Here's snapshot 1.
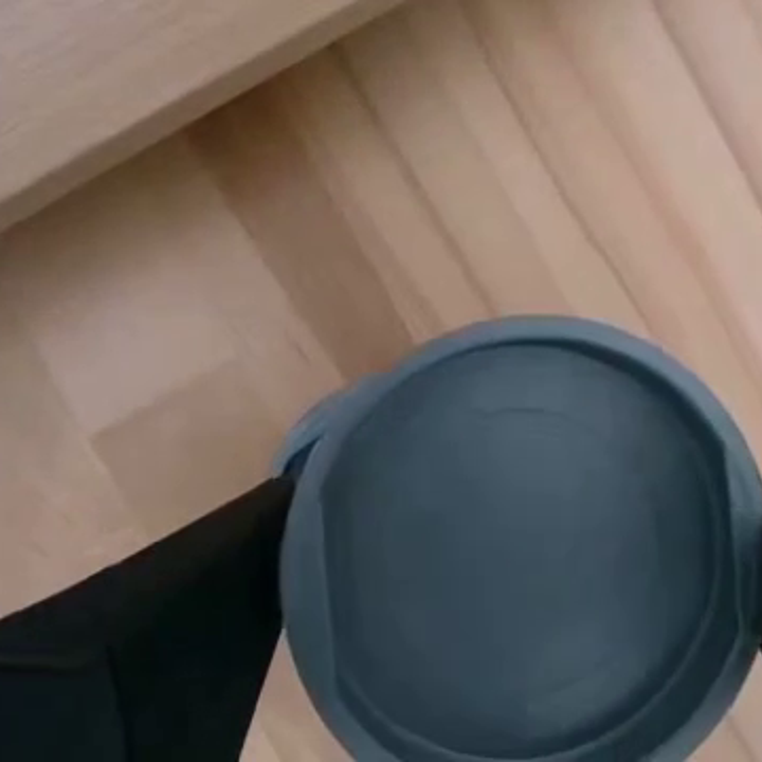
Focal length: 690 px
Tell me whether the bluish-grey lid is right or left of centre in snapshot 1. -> right
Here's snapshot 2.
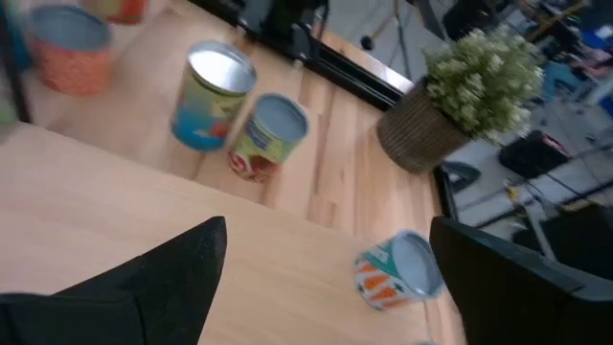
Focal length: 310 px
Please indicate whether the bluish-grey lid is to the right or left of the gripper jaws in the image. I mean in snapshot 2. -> left
